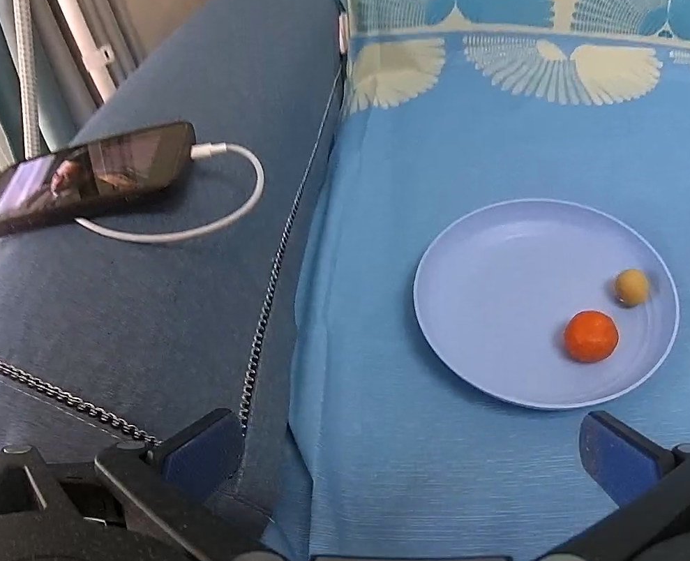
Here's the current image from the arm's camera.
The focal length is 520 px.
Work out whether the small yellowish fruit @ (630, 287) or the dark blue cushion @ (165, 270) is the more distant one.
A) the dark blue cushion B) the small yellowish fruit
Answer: B
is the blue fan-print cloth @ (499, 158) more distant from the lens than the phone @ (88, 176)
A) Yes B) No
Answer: A
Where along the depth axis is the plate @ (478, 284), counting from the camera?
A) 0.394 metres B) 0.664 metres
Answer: A
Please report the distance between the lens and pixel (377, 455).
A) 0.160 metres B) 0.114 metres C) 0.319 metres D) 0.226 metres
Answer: C
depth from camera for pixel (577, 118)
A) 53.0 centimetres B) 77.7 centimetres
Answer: A
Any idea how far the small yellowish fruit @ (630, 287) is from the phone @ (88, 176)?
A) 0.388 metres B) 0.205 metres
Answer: A
